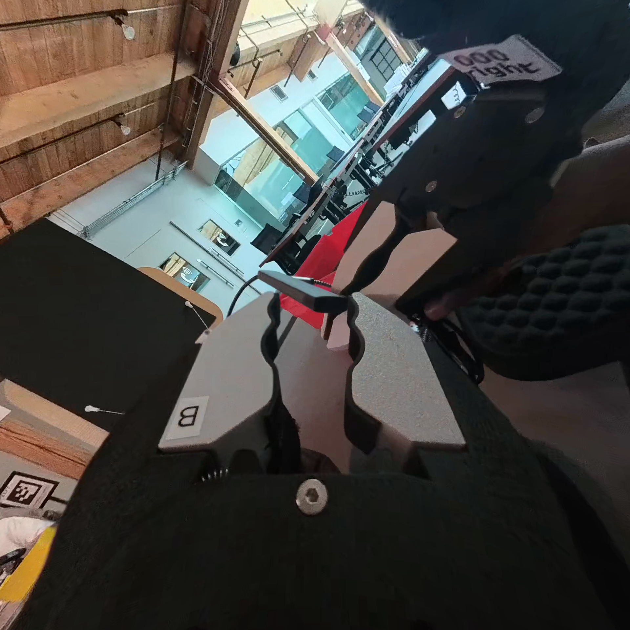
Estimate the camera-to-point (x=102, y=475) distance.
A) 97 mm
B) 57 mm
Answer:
B)
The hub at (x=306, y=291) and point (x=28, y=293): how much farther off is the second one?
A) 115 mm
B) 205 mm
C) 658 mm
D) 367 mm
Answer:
D)
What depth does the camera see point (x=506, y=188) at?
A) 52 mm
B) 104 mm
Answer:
B)
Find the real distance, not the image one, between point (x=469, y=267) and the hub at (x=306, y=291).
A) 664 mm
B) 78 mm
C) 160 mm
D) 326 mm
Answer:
B)
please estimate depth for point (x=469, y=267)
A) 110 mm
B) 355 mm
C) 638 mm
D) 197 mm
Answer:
A)
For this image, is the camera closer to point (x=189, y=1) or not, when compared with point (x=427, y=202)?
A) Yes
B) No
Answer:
B)
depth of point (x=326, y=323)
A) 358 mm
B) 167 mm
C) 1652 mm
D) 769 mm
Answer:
B)
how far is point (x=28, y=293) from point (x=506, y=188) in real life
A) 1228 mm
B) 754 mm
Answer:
B)
